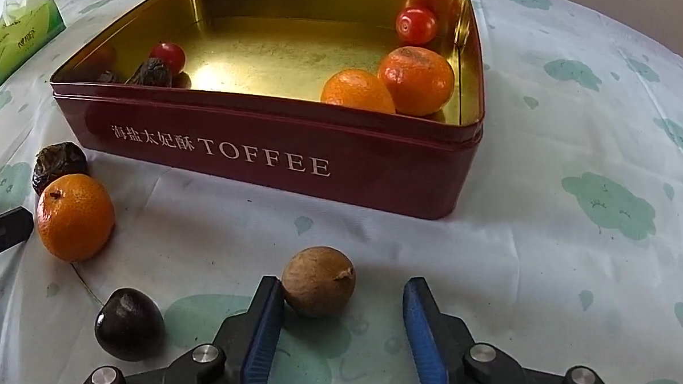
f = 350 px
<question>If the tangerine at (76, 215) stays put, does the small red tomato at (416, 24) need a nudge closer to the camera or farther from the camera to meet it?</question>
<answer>Closer.</answer>
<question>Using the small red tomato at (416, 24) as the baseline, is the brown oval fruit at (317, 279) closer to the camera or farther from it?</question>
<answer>Closer.</answer>
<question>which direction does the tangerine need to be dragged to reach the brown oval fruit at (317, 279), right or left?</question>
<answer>Right.</answer>
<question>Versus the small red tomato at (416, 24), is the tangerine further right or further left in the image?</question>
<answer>Left.</answer>
